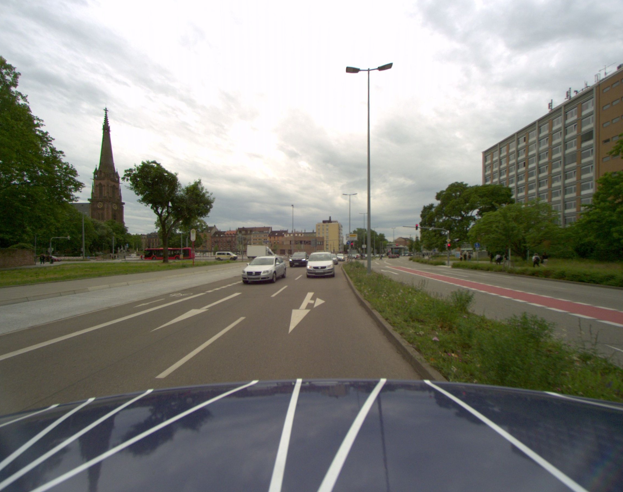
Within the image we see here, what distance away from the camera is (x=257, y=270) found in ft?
42.2

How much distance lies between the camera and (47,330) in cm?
568

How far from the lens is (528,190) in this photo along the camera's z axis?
74625mm

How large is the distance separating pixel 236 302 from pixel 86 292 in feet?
22.1

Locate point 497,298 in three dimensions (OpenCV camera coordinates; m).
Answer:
(7.11, 2.04, 9.88)

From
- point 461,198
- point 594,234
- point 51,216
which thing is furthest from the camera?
point 461,198

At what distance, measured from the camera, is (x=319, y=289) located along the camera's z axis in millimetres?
11112

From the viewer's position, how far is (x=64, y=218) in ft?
101

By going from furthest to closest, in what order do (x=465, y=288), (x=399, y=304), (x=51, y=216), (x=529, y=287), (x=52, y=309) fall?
(x=51, y=216) > (x=529, y=287) > (x=465, y=288) > (x=52, y=309) > (x=399, y=304)

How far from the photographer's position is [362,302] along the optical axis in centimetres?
747

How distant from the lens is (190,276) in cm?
1719

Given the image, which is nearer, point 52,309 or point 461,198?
point 52,309

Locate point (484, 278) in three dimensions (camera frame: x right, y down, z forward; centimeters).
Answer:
(1244, 239, 1861)

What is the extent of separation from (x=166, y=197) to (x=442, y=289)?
25939mm

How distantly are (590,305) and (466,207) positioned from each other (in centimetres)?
5891

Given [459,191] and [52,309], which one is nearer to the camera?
[52,309]

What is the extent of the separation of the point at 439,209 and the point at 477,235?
3509 cm

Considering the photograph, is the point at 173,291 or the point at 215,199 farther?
the point at 215,199

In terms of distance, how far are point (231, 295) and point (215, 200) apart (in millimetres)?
22688

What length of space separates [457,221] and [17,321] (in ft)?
240

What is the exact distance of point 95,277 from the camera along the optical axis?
1350cm

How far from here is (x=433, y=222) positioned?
2886 inches

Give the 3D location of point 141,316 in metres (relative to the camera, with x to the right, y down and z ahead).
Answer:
(-4.84, 2.02, 6.75)
